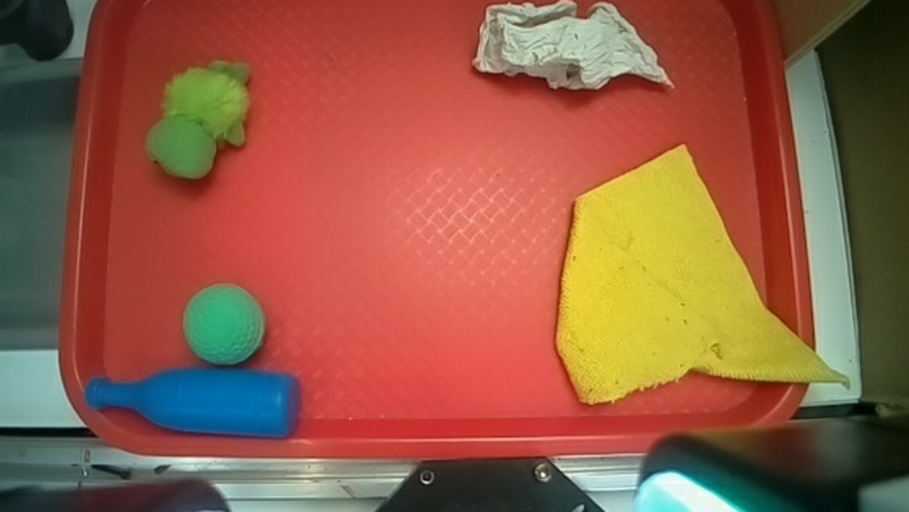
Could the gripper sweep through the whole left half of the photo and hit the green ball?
yes

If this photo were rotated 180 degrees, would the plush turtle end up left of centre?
no

